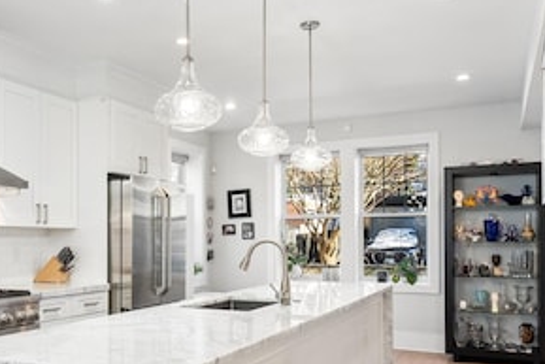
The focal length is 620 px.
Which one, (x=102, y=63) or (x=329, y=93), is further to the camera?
(x=329, y=93)

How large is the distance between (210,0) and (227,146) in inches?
164

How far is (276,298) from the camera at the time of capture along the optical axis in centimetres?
345

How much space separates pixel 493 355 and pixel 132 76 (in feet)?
14.3

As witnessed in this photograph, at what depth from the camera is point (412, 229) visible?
23.5 ft

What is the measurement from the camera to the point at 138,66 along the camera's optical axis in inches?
198

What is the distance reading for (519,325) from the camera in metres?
6.60

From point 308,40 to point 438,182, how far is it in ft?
9.92

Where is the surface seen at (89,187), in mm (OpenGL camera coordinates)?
(-1465, -43, -4779)

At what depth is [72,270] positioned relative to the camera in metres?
4.75

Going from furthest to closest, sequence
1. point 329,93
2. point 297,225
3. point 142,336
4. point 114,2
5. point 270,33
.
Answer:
point 297,225 > point 329,93 > point 270,33 > point 114,2 > point 142,336

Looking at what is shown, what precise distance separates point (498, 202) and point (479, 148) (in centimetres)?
65

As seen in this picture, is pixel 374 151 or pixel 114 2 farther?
pixel 374 151

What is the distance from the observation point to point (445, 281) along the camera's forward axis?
21.8ft

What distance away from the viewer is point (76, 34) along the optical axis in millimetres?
4196

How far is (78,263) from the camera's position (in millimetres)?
4746

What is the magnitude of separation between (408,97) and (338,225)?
5.47 feet

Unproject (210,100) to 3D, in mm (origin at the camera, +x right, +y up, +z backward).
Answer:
(-299, 372, -2881)

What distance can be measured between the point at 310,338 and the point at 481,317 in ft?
14.3

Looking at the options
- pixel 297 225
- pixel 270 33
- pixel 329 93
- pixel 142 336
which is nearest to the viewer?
pixel 142 336

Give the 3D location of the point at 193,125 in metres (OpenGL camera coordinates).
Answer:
(-0.38, 0.26, -2.91)

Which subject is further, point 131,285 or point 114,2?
point 131,285

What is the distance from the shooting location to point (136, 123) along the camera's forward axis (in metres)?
5.22
